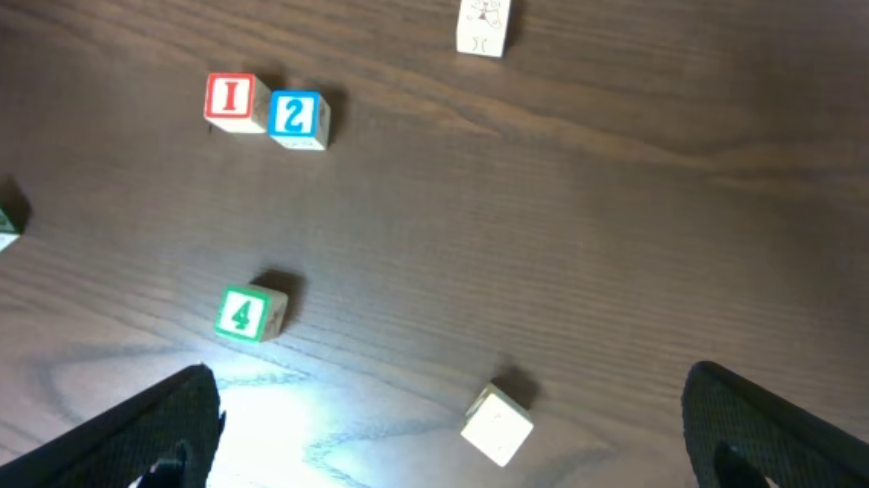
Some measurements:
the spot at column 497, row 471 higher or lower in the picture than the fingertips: lower
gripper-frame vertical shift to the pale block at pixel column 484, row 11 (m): up: 0.06
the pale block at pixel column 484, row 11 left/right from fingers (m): right: 0.02
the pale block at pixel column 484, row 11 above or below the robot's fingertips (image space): above
